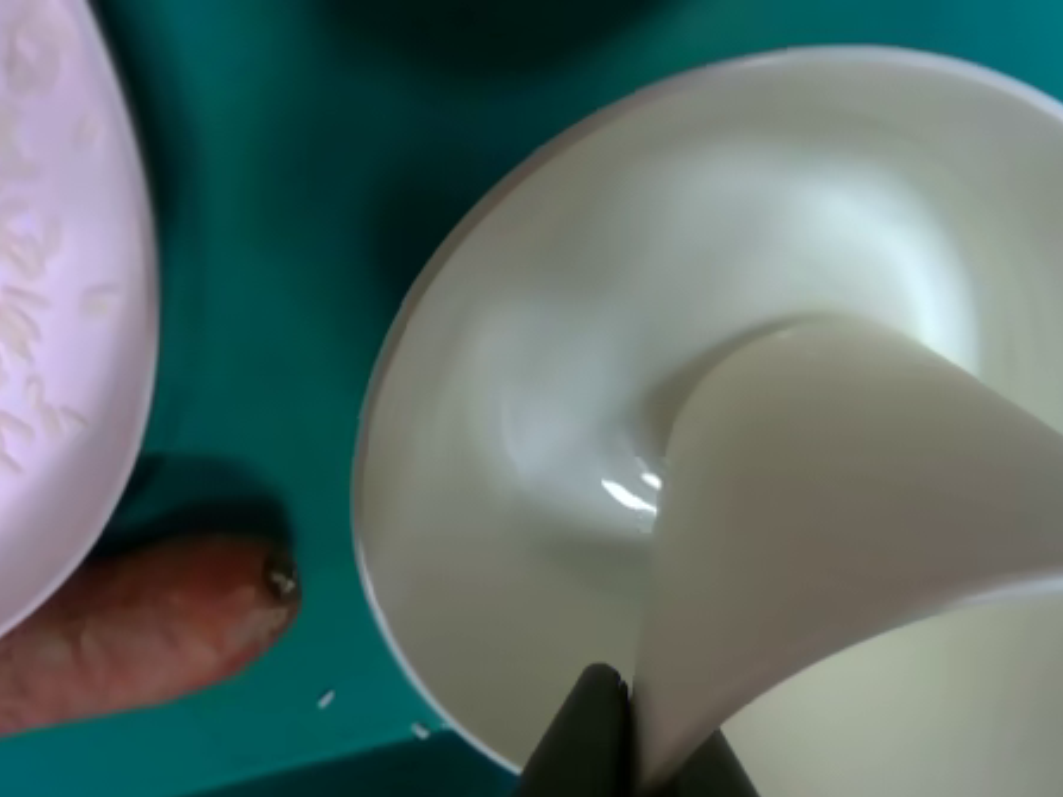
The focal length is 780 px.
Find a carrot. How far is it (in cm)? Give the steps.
Position in the image: (89, 631)
Opposite edges: (62, 585), (97, 714)
Span in pixels = √((97 − 62)² + (714 − 585)²) = 134 px
Actual span ≈ 2.4 cm
Distance from the camera = focal length × actual span / span in pixels = 780 × 2.4 / 134 = 14.0 cm
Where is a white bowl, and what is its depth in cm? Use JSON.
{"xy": [564, 310], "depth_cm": 12.4}
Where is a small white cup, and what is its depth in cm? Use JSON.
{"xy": [947, 593], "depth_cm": 6.3}
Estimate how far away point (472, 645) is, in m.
0.120
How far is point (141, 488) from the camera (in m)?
0.144
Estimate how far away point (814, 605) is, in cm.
6.9
